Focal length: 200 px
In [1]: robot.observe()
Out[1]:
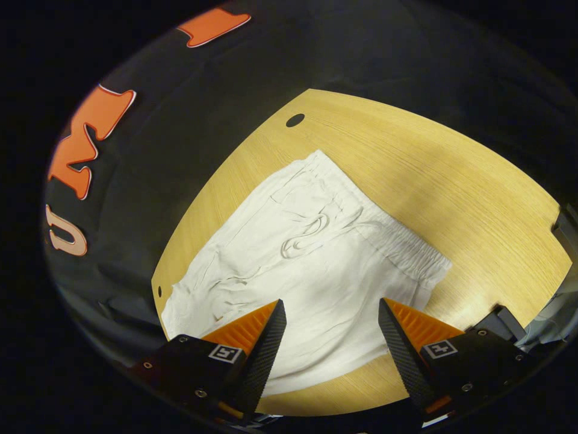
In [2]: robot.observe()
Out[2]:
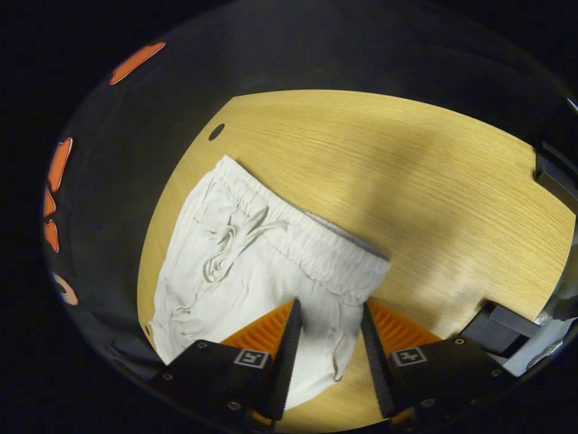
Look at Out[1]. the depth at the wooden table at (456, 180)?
167 millimeters from the camera.
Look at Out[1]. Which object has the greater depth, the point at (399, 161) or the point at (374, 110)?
The point at (374, 110) is further away.
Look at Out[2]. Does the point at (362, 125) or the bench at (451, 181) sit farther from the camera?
Farther: the point at (362, 125)
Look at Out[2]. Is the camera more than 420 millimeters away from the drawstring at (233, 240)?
no
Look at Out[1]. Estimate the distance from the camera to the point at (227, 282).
I'd estimate 322 millimeters.
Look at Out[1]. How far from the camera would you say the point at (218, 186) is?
I'd estimate 514 millimeters.
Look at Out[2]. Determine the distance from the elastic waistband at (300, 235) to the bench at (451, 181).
Close to 144 millimeters.
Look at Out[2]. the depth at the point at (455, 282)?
94 millimeters, roughly.
